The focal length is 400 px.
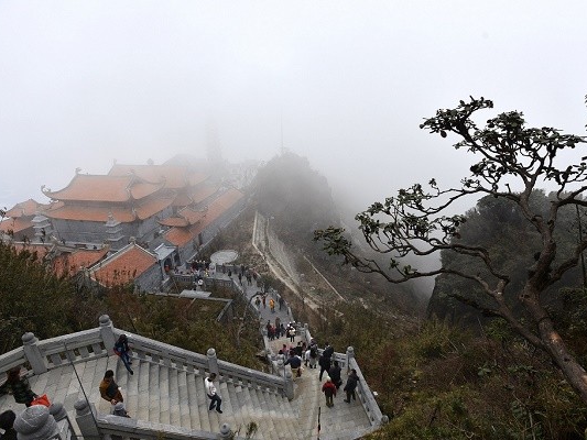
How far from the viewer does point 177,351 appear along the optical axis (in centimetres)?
1025

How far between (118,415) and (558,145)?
350 inches

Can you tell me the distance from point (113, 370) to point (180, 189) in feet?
114

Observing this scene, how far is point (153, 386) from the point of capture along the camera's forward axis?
9.52m

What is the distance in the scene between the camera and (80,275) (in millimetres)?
19243

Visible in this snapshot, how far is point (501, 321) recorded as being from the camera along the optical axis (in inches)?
378

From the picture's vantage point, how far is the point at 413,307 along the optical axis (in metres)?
39.9

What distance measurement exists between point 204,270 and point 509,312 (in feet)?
92.0

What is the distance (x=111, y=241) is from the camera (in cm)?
3332

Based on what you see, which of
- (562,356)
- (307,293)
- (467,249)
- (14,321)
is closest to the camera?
(562,356)

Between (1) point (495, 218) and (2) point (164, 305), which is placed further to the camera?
(1) point (495, 218)

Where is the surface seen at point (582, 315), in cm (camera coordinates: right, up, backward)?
(690, -228, -929)

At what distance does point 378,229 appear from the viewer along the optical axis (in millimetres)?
7413

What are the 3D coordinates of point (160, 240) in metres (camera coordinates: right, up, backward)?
(-11.20, -1.72, -33.91)

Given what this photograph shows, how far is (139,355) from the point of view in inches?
398

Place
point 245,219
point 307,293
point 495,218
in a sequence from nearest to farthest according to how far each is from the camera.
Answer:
point 495,218 → point 307,293 → point 245,219

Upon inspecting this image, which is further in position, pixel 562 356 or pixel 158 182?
pixel 158 182

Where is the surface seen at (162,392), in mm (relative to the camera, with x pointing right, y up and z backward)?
(-3065, -4042, -9432)

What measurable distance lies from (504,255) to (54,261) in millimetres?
26736

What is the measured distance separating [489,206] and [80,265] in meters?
26.9

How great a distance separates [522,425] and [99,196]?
35.6 m

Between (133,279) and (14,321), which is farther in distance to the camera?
(133,279)

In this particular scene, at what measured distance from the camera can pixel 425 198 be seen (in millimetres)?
6998
